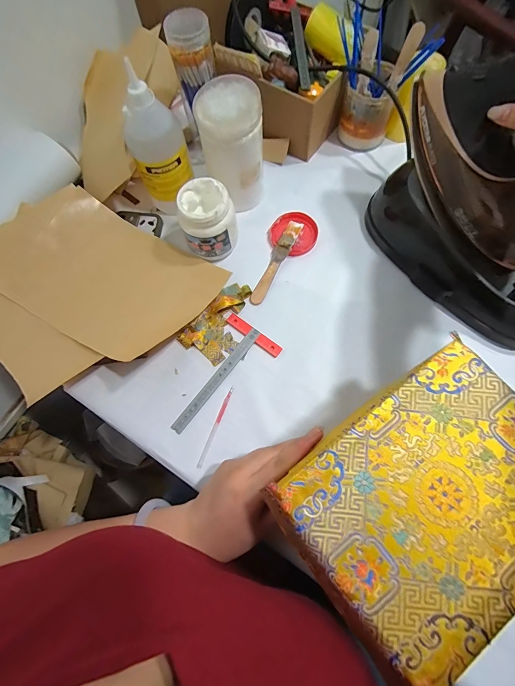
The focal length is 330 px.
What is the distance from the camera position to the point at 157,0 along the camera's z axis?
1.724 feet

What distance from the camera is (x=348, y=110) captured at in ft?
1.70

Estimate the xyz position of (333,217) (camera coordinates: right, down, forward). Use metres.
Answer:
(0.118, -0.195, 0.520)

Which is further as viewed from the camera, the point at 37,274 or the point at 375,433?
the point at 37,274

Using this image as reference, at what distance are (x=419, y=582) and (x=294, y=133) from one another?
1.910 feet

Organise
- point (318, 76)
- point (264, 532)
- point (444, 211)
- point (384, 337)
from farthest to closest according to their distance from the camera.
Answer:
point (318, 76) > point (384, 337) > point (444, 211) > point (264, 532)

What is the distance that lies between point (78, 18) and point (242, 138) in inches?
12.45

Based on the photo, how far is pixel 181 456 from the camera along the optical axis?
42.0 cm

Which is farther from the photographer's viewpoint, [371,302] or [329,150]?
[329,150]

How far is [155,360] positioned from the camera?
0.46 meters

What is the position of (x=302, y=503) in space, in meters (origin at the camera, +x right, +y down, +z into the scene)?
(0.031, 0.112, 0.232)

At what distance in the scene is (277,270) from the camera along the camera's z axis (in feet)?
1.61

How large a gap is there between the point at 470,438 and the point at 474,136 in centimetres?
32.3

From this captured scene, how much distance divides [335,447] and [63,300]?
17.35 inches

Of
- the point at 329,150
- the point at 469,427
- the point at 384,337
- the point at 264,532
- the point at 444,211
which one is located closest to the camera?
the point at 469,427

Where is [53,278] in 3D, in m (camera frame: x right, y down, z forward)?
(-0.289, -0.092, 0.474)

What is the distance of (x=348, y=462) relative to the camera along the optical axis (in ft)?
0.78

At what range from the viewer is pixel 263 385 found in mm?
443

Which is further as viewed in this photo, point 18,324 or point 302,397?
point 18,324

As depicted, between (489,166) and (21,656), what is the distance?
55.4cm

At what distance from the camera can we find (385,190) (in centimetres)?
46.9

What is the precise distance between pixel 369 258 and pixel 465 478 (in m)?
0.34

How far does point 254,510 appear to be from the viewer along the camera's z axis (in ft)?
1.01
